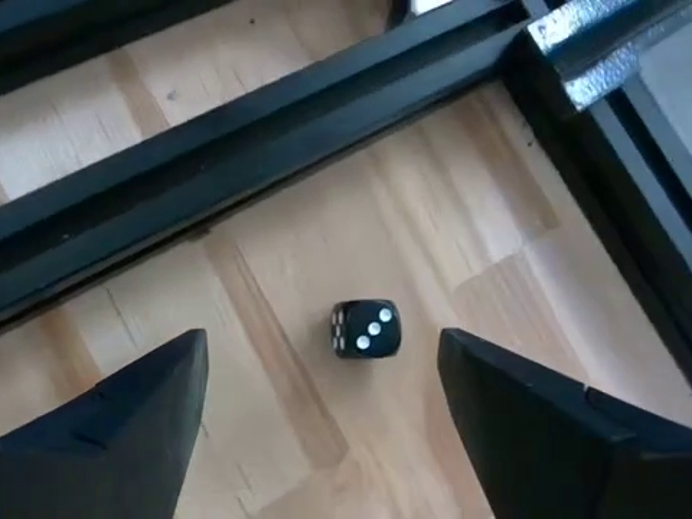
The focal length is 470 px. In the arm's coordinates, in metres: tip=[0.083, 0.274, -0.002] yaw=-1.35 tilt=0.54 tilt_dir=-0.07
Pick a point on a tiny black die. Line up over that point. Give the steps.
Tiny black die: pixel (368, 330)
Spot straight below the gripper: (315, 345)
Gap right in the picture ≈ 0.009 m
Gap up in the picture ≈ 0.003 m
Picture right, in the arm's axes = (cos(yaw), sin(yaw)) = (cos(-1.35), sin(-1.35)) = (0.219, -0.976)
Picture up, in the arm's axes = (-sin(yaw), cos(yaw)) = (0.976, 0.219)
Move = gap right × picture right + gap up × picture up = 0.009 × (0.219, -0.976) + 0.003 × (0.976, 0.219) = (0.005, -0.008) m
Target = tip + move = (0.083, 0.274) + (0.005, -0.008) = (0.088, 0.266) m
Length of the move = √(0.005² + (-0.008)²) = 0.009 m
Lined up before moving (within 0.02 m)? 0.009 < 0.02, so yes
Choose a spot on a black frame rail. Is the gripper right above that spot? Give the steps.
Black frame rail: pixel (251, 144)
Spot straight below the gripper: (315, 345)
Gap right in the picture ≈ -0.020 m
Gap up in the picture ≈ 0.045 m
Picture right, in the arm's axes = (cos(yaw), sin(yaw)) = (cos(-1.35), sin(-1.35)) = (0.219, -0.976)
Picture up, in the arm's axes = (-sin(yaw), cos(yaw)) = (0.976, 0.219)
Move = gap right × picture right + gap up × picture up = -0.020 × (0.219, -0.976) + 0.045 × (0.976, 0.219) = (0.040, 0.029) m
Target = tip + move = (0.083, 0.274) + (0.040, 0.029) = (0.123, 0.303) m
Length of the move = √(0.040² + 0.029²) = 0.049 m
Lined up (within 0.02 m)? 0.049 ≥ 0.02, so no
